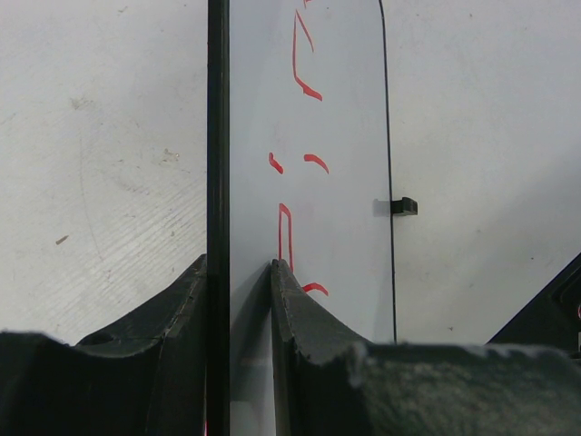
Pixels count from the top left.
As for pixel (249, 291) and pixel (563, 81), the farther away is pixel (563, 81).
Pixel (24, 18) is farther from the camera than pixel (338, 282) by 12.0 centimetres.
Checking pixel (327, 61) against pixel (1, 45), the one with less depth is pixel (327, 61).
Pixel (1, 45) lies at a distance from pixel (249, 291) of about 37.9 centimetres.
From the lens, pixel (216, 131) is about 12.5 centimetres away.
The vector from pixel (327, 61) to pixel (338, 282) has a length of 13.0 centimetres.
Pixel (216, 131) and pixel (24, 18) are 35.8 centimetres apart.
